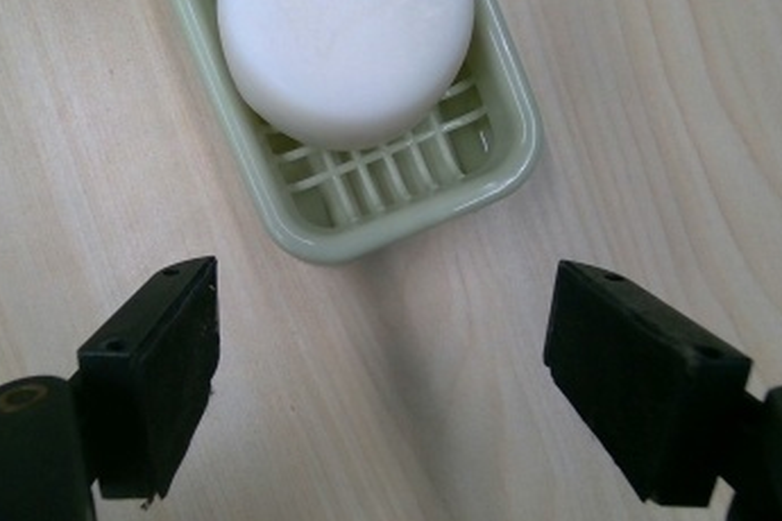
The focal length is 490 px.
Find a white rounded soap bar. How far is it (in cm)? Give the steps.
Pixel: (347, 48)
Edges: (227, 64), (459, 64)
Span in the image = 459 - 227 = 232 px
Real span: about 5.7 cm
Distance = focal length * real span / span in the image = 490 * 5.7 / 232 = 12.0 cm
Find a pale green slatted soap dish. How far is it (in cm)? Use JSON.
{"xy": [343, 200], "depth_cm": 15.2}
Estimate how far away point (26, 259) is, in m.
0.172
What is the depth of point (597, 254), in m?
0.171
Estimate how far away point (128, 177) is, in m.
0.171
